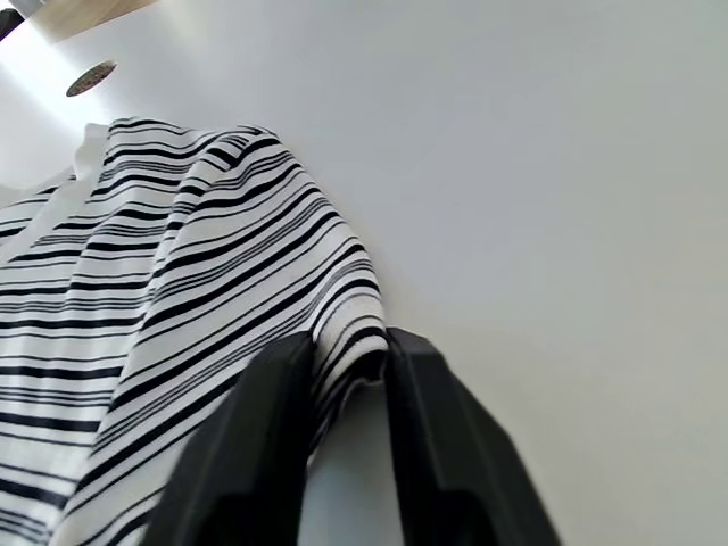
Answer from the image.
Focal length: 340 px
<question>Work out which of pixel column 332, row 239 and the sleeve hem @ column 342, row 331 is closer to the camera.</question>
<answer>sleeve hem @ column 342, row 331</answer>
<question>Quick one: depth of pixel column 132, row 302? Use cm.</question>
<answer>14</answer>
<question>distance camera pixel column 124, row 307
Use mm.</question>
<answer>139</answer>
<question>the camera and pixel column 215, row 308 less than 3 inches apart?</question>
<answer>Nope.</answer>
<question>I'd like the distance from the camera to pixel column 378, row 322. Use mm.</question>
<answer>94</answer>
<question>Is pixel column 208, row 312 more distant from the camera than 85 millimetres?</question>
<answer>Yep.</answer>
